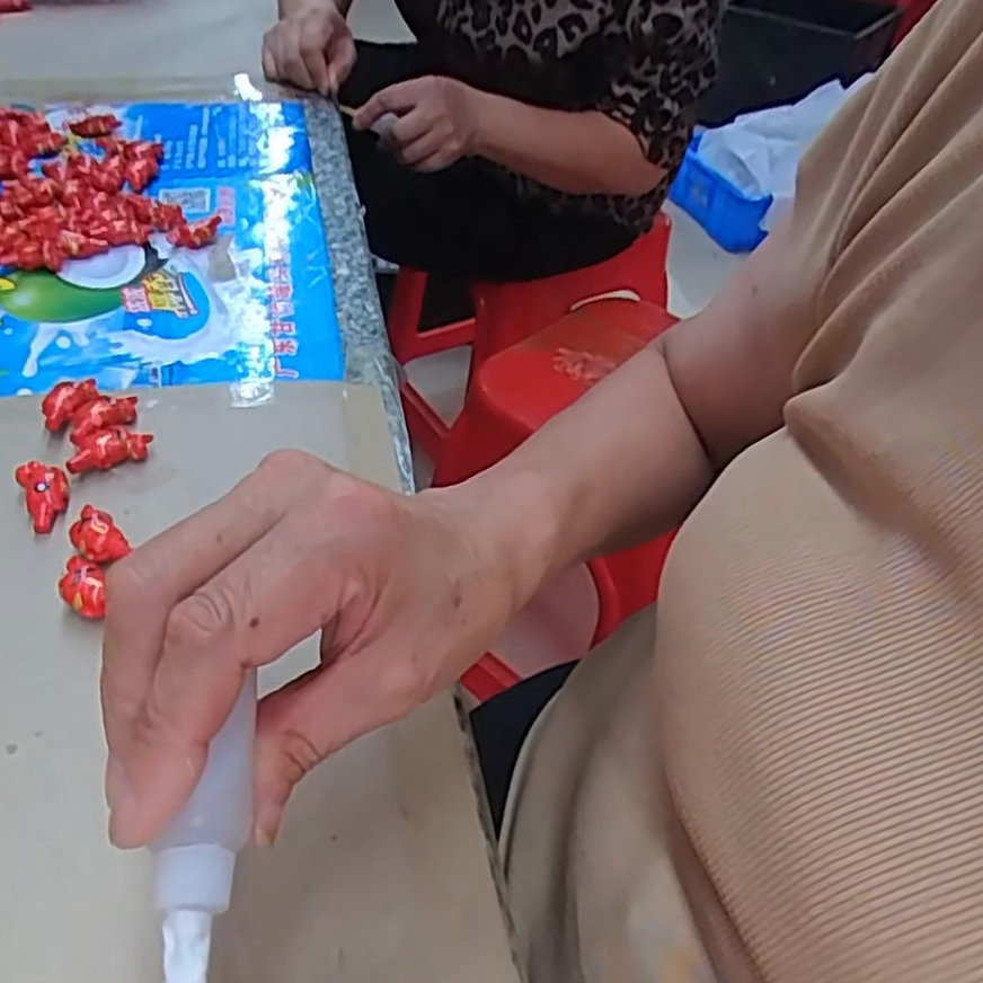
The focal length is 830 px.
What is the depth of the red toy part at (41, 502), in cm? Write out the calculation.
Edge pixels: (39, 461), (39, 535)
Real span ≈ 3.2 cm
Span in the image = 535 - 461 = 74 px
Distance = focal length * real span / span in the image = 830 * 3.2 / 74 = 35.9 cm
